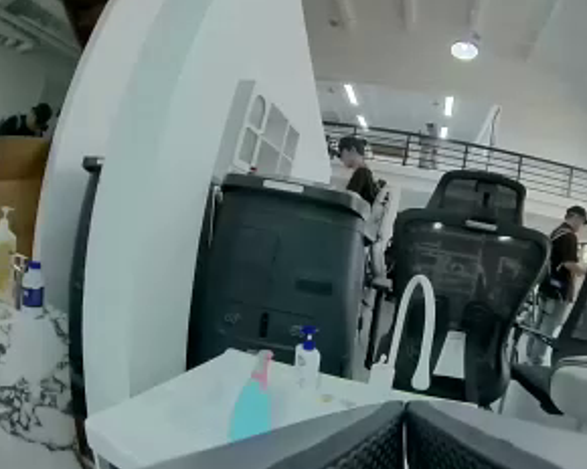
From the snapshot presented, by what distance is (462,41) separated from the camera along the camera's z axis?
15.123 feet

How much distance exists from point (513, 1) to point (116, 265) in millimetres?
6535

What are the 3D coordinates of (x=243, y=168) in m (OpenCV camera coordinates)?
(-0.363, -0.468, 2.264)

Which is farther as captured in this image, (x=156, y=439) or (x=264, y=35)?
(x=264, y=35)

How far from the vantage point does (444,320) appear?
0.915 meters

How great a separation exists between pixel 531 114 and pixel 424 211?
643.1cm

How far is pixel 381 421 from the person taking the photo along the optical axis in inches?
3.25

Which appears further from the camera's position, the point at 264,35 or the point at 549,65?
the point at 549,65

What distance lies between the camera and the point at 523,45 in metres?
4.407

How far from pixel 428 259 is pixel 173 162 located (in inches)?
30.71

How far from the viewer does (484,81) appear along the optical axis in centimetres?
505.7

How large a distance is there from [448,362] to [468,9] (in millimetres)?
6624

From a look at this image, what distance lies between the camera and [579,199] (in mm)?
4511

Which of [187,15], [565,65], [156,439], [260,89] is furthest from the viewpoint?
[565,65]

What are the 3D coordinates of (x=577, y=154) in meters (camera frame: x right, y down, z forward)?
(5.807, -1.884, 4.502)

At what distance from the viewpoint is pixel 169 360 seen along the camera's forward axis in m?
0.909

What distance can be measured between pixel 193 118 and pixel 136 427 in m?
0.730

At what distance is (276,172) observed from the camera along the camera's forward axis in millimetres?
2739

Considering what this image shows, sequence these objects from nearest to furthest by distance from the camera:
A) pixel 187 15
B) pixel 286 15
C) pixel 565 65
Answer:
pixel 187 15, pixel 286 15, pixel 565 65

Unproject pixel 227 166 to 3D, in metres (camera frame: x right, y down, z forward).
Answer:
(-0.452, -0.455, 2.139)

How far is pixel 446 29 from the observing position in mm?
5146

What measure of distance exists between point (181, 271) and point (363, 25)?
22.722 feet

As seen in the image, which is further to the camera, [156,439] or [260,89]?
[260,89]
